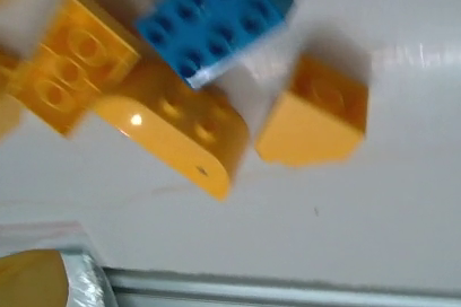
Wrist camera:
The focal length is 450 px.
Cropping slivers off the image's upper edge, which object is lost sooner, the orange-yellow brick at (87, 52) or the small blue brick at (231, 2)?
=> the small blue brick
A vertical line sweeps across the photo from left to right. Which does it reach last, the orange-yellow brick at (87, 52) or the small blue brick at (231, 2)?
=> the small blue brick
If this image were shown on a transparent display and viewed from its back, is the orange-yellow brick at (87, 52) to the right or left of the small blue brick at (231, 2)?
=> right
